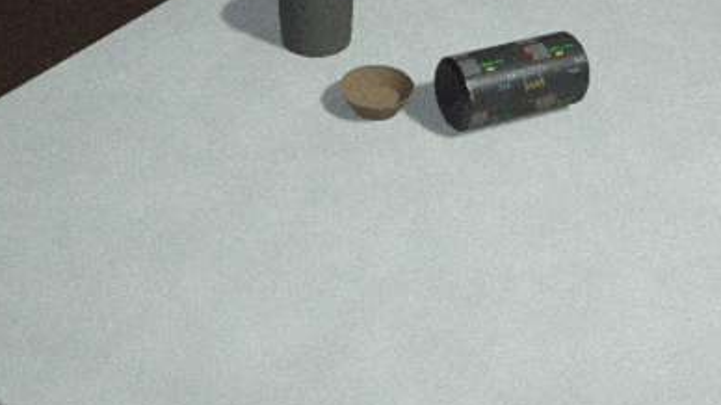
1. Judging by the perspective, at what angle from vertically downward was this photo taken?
47°
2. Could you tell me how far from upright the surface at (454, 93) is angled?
1°
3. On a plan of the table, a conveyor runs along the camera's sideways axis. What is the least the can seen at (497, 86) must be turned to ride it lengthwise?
22°
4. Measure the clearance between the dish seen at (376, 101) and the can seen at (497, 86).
0.7 inches
